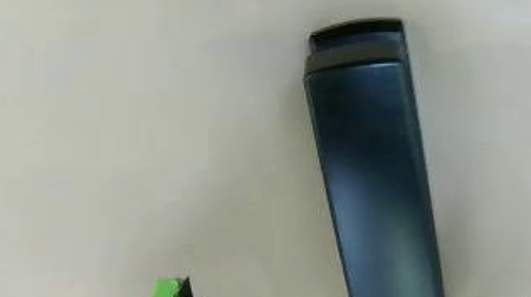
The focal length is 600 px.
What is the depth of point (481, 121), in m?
0.206
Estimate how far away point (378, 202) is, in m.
0.164
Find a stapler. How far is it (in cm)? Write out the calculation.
Pixel: (375, 195)
Edge pixels: (330, 207), (428, 191)
Size in pixels = sqrt((428 - 330)^2 + (207 - 191)^2) = 99 px
Physical size ≈ 2.7 cm
Distance = focal length * physical size / size in pixels = 600 * 2.7 / 99 = 16.4 cm
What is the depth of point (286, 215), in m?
0.217
